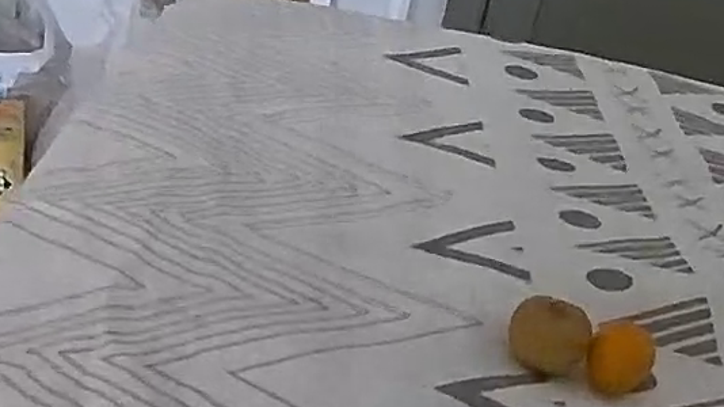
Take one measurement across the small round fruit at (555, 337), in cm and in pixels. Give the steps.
Actual size: about 2.8 cm
Edge pixels: (508, 325), (588, 346)
Size in pixels = sqrt((588 - 508)^2 + (346 - 325)^2) = 83 px
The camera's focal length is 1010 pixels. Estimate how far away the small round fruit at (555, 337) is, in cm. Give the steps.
Distance = focal length * actual size / size in pixels = 1010 * 2.8 / 83 = 34.1 cm
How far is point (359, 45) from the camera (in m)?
0.538
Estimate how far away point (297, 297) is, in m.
0.343
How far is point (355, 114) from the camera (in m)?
0.469
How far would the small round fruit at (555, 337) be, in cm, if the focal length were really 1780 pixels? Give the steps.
Distance = focal length * actual size / size in pixels = 1780 * 2.8 / 83 = 60.0 cm
